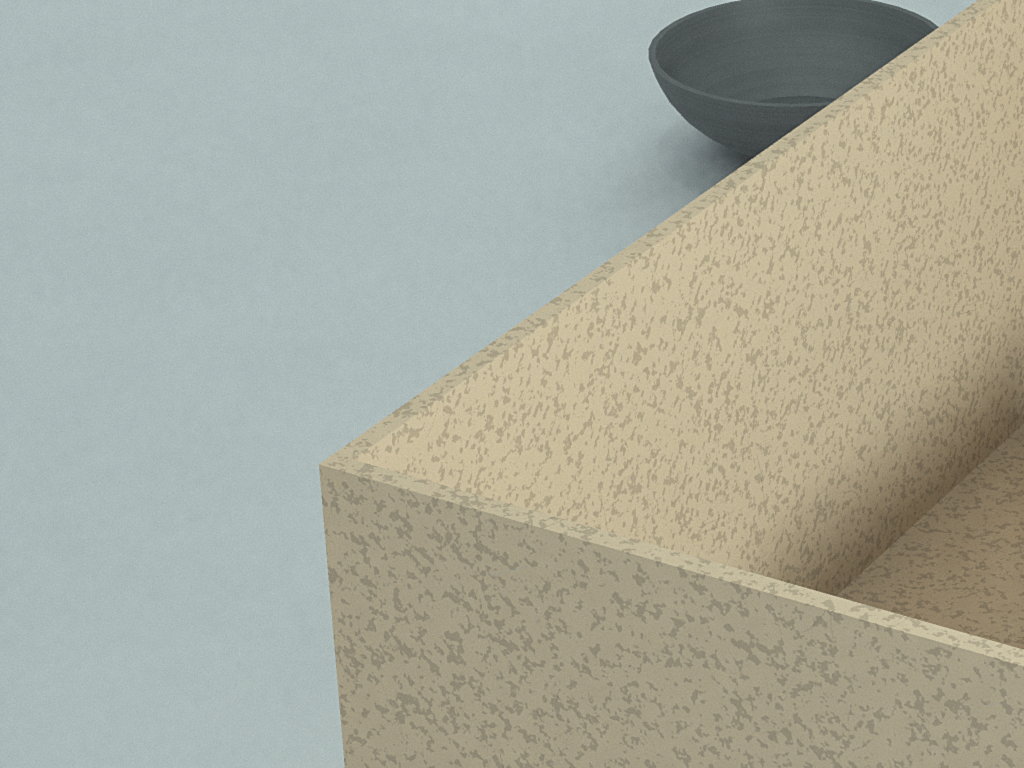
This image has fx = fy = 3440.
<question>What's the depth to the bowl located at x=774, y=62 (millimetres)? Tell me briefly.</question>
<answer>Estimated at 1489 mm.</answer>
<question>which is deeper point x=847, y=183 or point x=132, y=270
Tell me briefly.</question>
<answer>Point x=132, y=270, I'd say.</answer>
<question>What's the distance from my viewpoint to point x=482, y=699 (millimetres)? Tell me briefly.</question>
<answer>Around 858 mm.</answer>
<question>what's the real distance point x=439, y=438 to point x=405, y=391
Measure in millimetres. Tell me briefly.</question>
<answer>The distance is about 374 mm.</answer>
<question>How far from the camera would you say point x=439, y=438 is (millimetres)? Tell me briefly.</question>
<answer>889 mm.</answer>
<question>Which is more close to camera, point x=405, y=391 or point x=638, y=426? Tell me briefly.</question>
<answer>Point x=638, y=426 is closer.</answer>
